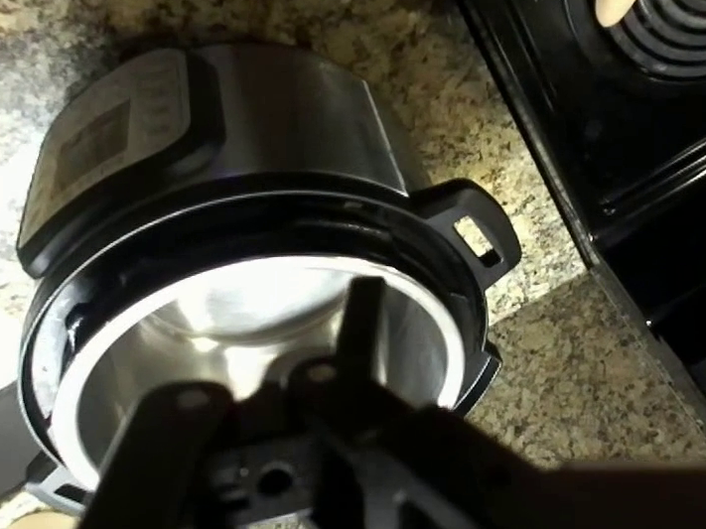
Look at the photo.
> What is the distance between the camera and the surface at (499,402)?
Roughly 64.6 cm
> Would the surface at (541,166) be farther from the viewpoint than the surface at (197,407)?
Yes
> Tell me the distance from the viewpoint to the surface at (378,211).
Roughly 33.9 cm
